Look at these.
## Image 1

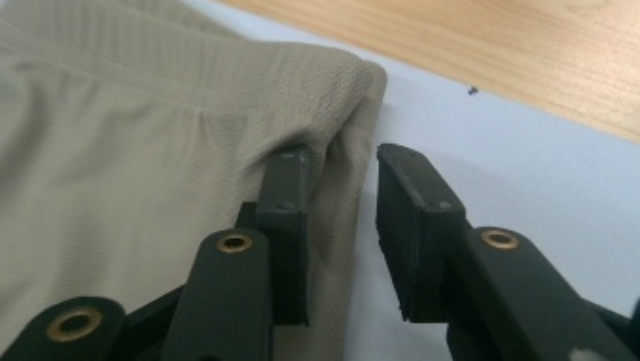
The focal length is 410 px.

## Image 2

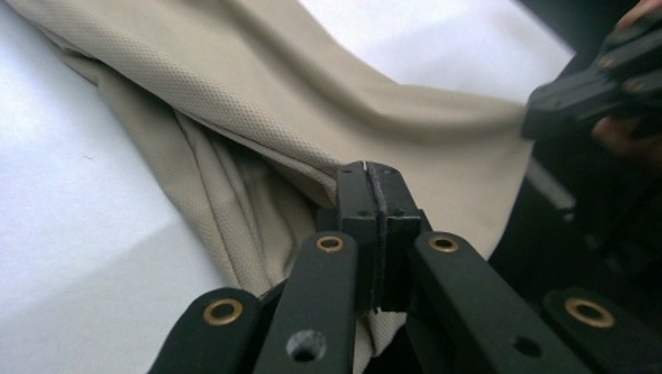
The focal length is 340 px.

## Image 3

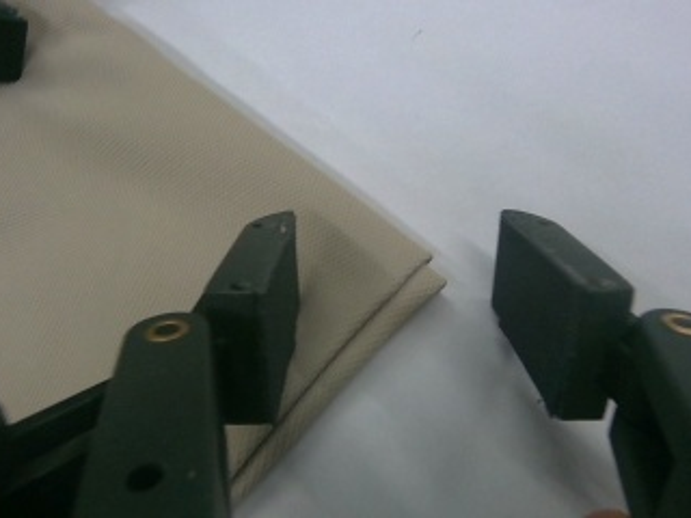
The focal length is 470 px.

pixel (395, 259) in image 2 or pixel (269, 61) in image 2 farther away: Pixel (269, 61) in image 2.
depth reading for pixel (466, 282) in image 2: 2.4 inches.
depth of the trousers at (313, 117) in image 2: 6.5 inches.
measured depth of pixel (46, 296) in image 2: 3.9 inches.
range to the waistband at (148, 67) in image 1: 6.4 inches.
